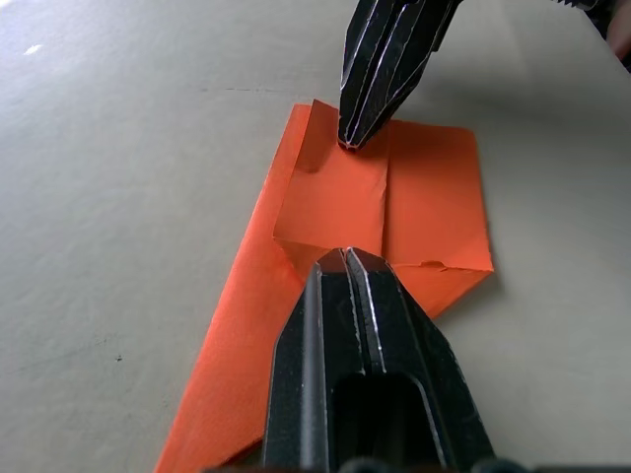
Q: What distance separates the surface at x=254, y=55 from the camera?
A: The camera is 19.3 cm from the surface at x=254, y=55.
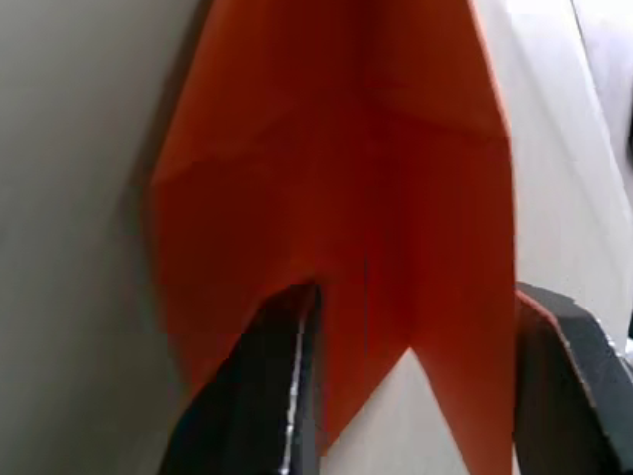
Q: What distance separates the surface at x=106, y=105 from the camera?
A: The camera is 8.2 cm from the surface at x=106, y=105.
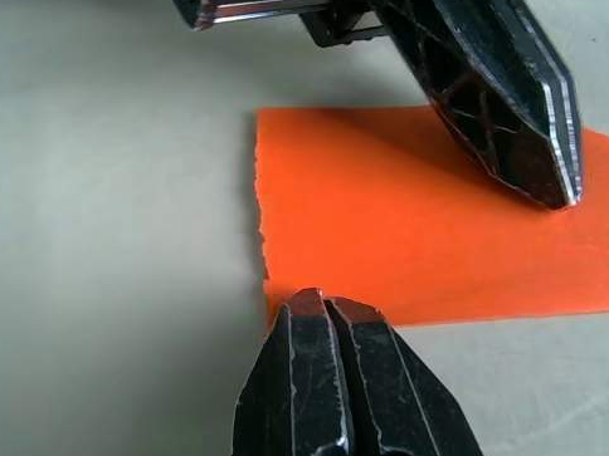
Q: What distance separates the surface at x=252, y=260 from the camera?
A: The camera is 11.5 cm from the surface at x=252, y=260.
